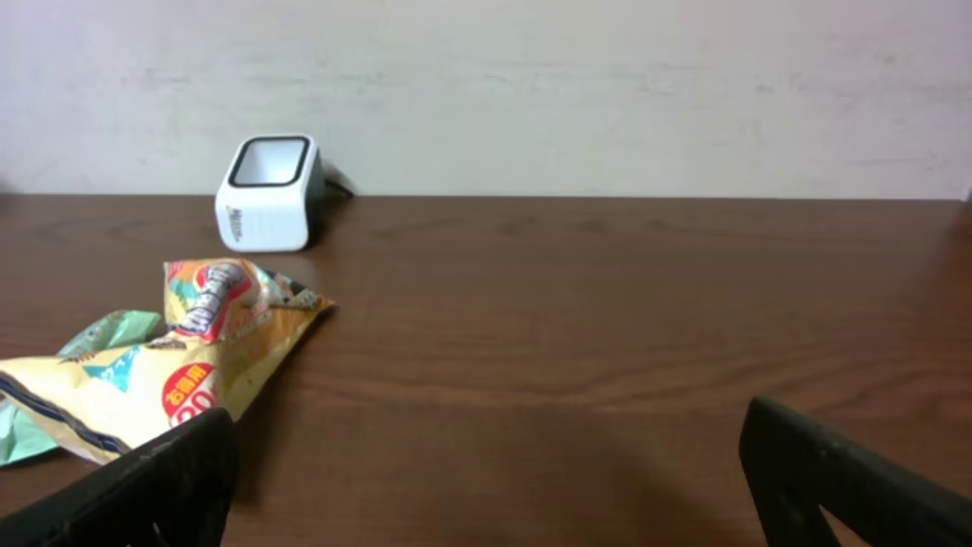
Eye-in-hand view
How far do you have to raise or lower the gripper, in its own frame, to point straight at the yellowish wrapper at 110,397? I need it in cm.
down: 7.6 centimetres
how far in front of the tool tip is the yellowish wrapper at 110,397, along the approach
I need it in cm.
around 10.9 centimetres
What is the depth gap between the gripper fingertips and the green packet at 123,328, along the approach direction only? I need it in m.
around 0.222 metres
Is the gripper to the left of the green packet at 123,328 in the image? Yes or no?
no
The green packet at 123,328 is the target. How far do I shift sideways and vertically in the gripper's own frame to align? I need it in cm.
left: 25.3 centimetres / down: 10.8 centimetres
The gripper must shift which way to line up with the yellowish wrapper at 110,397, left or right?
left
